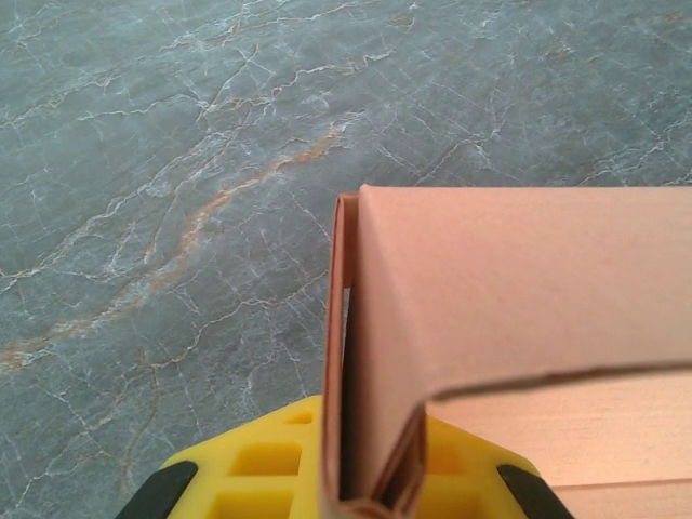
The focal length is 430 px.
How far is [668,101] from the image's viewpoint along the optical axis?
7.91 inches

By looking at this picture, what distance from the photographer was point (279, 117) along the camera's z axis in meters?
0.193

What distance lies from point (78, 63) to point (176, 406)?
175mm

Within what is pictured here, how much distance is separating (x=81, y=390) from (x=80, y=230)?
6.3cm

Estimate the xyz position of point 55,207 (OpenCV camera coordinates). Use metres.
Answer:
(-0.117, -0.022, 0.172)

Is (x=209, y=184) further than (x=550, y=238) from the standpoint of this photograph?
Yes

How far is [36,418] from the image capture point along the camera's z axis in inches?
5.49

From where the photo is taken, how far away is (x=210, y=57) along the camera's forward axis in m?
0.208

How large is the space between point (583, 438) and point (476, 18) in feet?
0.709

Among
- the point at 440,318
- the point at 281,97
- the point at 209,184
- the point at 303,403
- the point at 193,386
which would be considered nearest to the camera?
the point at 440,318

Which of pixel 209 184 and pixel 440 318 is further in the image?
pixel 209 184

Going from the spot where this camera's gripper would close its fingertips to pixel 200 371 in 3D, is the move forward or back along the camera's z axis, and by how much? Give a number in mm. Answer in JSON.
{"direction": "forward", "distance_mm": 53}

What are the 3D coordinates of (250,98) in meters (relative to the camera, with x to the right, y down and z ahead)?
(-0.042, -0.075, 0.198)

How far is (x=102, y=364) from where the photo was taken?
147 mm

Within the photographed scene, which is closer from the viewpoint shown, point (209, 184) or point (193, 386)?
point (193, 386)

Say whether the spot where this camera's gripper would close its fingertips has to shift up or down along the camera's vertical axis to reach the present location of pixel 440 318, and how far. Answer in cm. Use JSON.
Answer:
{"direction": "up", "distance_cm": 2.9}

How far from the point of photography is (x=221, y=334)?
15.2cm

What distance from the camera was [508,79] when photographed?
205 millimetres

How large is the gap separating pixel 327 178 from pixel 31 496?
148mm

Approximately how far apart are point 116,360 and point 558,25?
0.261 metres

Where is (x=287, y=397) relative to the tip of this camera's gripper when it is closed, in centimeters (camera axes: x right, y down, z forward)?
(-1.9, 1.1, 5.0)

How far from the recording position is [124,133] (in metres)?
0.189

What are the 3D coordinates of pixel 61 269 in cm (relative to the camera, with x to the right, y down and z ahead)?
(-10.7, 0.4, 16.1)

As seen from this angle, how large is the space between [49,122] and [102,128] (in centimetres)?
2.5

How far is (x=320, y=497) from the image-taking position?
2.18 inches

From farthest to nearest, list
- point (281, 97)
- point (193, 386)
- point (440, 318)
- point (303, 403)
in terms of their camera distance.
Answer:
point (281, 97) > point (193, 386) > point (303, 403) > point (440, 318)

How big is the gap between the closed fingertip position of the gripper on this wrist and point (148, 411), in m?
0.082
